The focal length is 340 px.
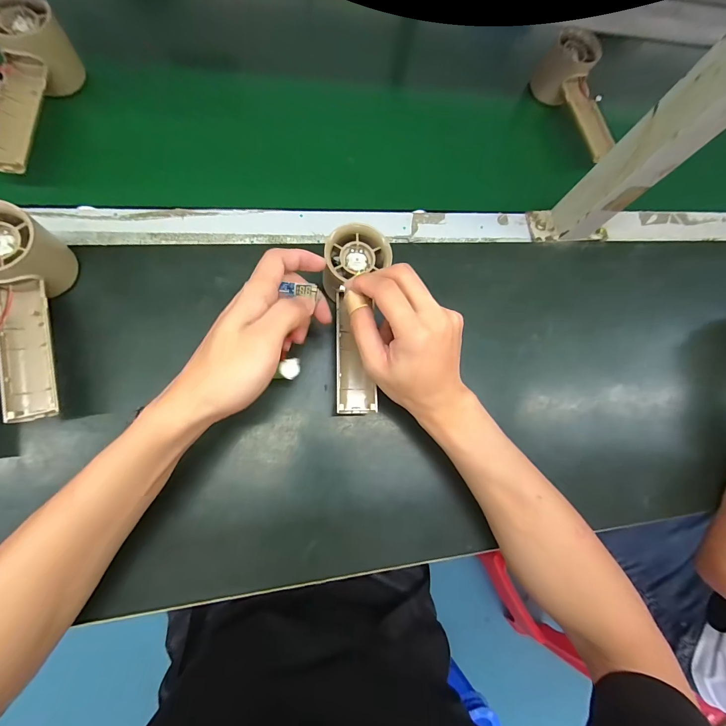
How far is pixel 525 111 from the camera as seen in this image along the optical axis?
47.8 cm

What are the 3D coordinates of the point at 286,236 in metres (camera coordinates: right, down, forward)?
(-0.076, -0.126, 0.340)

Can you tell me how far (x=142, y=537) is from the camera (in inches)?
10.16

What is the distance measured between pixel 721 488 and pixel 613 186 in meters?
0.328

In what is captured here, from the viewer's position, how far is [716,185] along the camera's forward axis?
25.08 inches

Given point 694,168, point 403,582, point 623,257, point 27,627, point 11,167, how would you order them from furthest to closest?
1. point 694,168
2. point 403,582
3. point 623,257
4. point 11,167
5. point 27,627

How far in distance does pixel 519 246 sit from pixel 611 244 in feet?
0.396

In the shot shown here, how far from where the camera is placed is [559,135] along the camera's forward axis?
464 mm

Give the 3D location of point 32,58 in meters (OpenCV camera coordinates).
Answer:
(-0.289, -0.266, 0.299)

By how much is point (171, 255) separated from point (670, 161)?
17.43 inches

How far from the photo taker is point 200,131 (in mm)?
588

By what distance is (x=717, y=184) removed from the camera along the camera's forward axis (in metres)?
0.635

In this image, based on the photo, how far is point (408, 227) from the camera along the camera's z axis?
364 millimetres

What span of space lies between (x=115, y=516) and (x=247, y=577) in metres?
0.115

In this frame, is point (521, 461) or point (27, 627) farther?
point (521, 461)

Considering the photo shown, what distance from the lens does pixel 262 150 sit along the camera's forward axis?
0.670 m

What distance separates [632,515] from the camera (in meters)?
0.322

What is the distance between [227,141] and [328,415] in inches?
23.20

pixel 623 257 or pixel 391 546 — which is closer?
pixel 391 546

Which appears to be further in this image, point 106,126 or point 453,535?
point 106,126

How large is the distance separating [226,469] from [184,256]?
0.198 meters

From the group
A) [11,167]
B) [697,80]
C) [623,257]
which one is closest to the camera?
[697,80]

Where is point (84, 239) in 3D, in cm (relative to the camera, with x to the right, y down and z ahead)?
(-24.8, -11.0, 30.5)
